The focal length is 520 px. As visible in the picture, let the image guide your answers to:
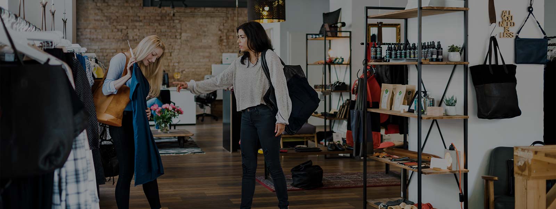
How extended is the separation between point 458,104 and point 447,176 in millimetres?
577

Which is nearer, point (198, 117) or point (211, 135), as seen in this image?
point (211, 135)

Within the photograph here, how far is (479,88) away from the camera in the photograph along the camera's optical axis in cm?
355

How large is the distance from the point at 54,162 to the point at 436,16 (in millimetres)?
3098

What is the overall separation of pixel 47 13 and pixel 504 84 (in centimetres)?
392

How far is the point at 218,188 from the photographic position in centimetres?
527

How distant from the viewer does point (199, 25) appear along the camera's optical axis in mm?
14539

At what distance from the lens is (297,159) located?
7.14 m

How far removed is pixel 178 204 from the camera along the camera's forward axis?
14.9 feet

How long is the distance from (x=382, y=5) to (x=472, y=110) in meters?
4.41

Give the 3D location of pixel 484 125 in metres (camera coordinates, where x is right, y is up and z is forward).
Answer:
(1.47, -0.15, 3.74)

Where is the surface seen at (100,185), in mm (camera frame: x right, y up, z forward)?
(-1835, -841, 5441)

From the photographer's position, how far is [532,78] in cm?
380

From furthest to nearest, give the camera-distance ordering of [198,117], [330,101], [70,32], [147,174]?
[198,117] → [330,101] → [70,32] → [147,174]

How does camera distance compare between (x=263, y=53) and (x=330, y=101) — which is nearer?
(x=263, y=53)

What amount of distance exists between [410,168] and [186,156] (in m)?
4.59

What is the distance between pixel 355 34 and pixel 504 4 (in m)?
4.22

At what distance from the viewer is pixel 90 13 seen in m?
13.9

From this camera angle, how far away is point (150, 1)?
1404 centimetres

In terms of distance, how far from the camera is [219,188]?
5258 millimetres

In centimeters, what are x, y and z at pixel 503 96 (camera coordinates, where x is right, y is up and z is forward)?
(152, 5, 354)

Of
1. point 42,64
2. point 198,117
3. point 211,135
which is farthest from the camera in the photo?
point 198,117

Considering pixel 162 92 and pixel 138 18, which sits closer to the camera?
pixel 162 92
